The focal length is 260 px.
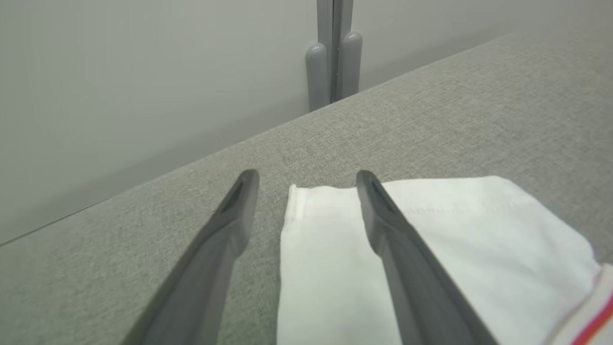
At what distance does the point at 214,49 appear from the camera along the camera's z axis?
1.134 feet

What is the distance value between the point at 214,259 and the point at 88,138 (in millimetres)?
433

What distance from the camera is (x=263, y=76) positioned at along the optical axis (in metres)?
0.407

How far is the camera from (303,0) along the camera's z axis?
0.337 metres

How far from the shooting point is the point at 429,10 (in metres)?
0.427

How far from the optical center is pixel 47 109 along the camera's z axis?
1.063 feet

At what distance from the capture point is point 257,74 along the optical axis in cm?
40.0

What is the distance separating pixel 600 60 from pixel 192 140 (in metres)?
0.517

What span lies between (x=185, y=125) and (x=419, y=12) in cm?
44.6

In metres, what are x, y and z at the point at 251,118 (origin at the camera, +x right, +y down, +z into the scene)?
(-0.100, -0.098, 0.465)

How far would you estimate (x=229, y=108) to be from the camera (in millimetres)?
431

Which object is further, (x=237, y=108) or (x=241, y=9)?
(x=237, y=108)

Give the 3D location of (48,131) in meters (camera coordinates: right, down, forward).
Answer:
(-0.355, -0.057, 0.346)

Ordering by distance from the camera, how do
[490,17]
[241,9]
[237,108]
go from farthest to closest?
1. [490,17]
2. [237,108]
3. [241,9]

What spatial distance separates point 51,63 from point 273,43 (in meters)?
0.268

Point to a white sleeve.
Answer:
(478, 241)

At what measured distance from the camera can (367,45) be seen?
43.7 cm

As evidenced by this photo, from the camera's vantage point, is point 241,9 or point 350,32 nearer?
point 241,9
